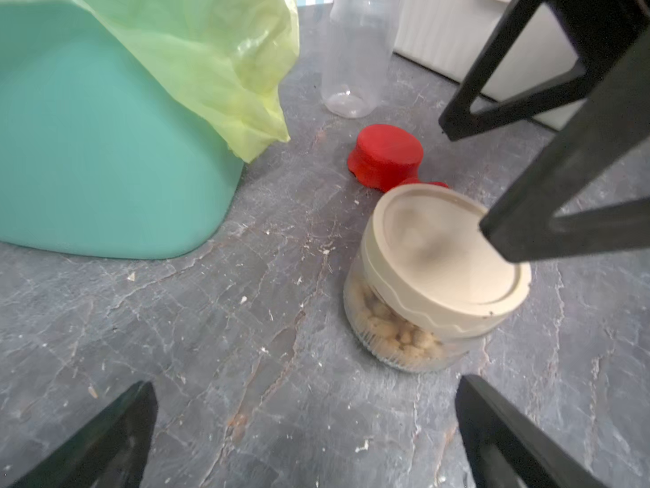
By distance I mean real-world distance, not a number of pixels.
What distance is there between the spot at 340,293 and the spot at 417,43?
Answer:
About 467 mm
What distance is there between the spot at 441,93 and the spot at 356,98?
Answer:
About 184 mm
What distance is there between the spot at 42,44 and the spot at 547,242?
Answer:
About 161 mm
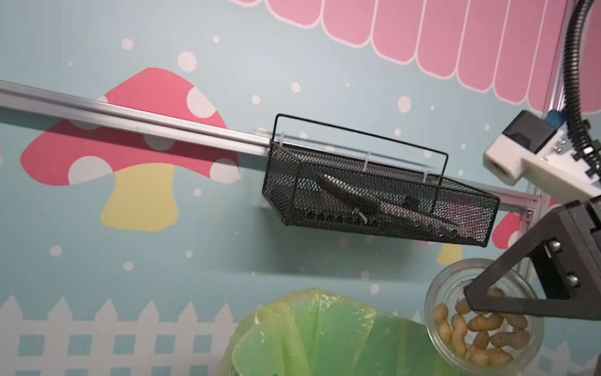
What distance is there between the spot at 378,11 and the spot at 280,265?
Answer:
About 479 mm
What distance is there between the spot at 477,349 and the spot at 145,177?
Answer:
About 494 mm
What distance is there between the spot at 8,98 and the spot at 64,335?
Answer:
About 315 mm
